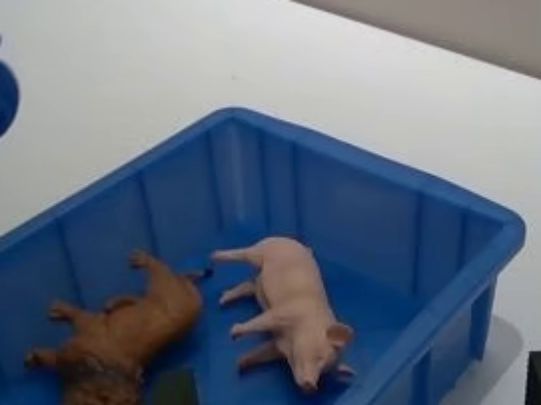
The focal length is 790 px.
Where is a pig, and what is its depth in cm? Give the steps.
Location: (300, 322)
Edges: (232, 330), (328, 303)
Size in the image = sqrt((328 - 232)^2 + (330 - 303)^2) = 100 px
True size: about 4.4 cm
Depth = focal length * true size / size in the image = 790 * 4.4 / 100 = 34.8 cm
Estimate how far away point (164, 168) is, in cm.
38.5
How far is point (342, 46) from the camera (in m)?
0.631
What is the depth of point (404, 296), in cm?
39.3
